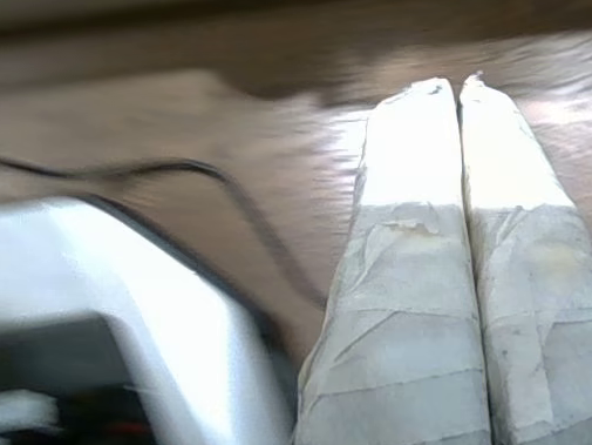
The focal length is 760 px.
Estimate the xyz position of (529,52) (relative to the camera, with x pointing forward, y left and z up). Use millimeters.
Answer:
(819, -265, 192)

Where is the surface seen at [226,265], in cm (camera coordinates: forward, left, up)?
(85.7, 7.3, -4.6)

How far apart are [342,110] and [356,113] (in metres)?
0.016

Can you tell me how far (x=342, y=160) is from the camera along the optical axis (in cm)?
84.1

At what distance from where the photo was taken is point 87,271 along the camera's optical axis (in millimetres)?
610

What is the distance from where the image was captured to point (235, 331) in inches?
24.09

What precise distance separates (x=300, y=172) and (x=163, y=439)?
13.70 inches

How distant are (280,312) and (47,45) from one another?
404 mm

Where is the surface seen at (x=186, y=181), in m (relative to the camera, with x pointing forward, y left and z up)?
(0.864, 0.119, 0.048)

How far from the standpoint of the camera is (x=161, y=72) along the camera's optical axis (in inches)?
34.19

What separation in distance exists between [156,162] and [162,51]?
0.127m

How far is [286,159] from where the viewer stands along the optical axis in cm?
85.1

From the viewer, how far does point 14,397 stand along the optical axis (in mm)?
622

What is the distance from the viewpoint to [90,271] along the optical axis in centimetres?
61.0

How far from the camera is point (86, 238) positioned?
2.001 ft

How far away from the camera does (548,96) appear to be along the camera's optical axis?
816 mm

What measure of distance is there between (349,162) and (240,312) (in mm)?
283

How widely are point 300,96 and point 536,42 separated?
0.275 meters
